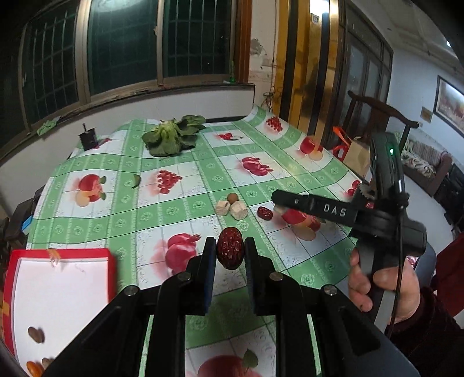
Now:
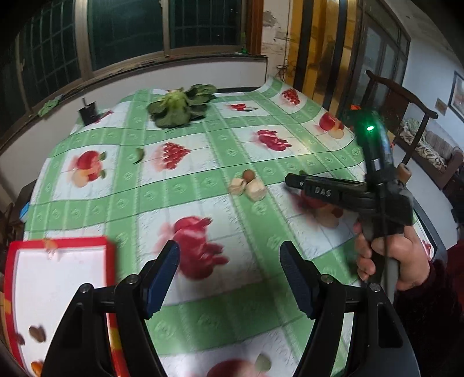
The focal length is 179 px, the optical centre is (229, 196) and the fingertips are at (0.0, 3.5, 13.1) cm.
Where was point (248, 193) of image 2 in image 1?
[232, 213]
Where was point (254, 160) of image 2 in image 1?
[238, 185]
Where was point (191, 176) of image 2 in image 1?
[182, 199]
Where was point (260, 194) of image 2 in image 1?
[242, 214]
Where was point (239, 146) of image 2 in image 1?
[225, 173]
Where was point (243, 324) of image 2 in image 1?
[230, 324]
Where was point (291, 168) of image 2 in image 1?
[271, 190]
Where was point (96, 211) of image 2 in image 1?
[97, 228]
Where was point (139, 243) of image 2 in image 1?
[137, 256]
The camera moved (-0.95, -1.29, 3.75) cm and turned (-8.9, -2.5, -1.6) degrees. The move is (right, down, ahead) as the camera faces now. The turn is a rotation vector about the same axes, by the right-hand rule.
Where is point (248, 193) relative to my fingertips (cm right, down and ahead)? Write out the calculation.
Match in image 1: (232, 213)
Lens distortion: small
Without the rotation = (232, 213) rotated by (8.9, 2.5, 1.6) degrees = (240, 185)
Shift in x = 240 − 248 = -8 px, too small to triangulate
Estimated depth ≈ 24.2 cm
Right of the camera = (x − centre x) × depth ÷ focal length = (248 − 229) × 24.2 ÷ 179 = 2.6 cm
Down from the camera = (y − centre y) × depth ÷ focal length = (193 − 196) × 24.2 ÷ 179 = -0.4 cm
Offset = (right, down, depth) − fingertips = (2.6, -0.4, 24.2) − (0.0, 3.5, 13.1) = (2.6, -3.9, 11.1) cm
Between the fingers? no
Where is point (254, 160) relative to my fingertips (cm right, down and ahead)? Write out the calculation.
Match in image 1: (238, 185)
Lens distortion: small
Without the rotation = (238, 185) rotated by (8.9, 2.5, 1.6) degrees = (247, 157)
Shift in x = 247 − 254 = -7 px, too small to triangulate
Estimated depth ≈ 31.3 cm
Right of the camera = (x − centre x) × depth ÷ focal length = (254 − 229) × 31.3 ÷ 179 = 4.4 cm
Down from the camera = (y − centre y) × depth ÷ focal length = (160 − 196) × 31.3 ÷ 179 = -6.3 cm
Offset = (right, down, depth) − fingertips = (4.4, -6.3, 31.3) − (0.0, 3.5, 13.1) = (4.4, -9.8, 18.2) cm
Between the fingers? no
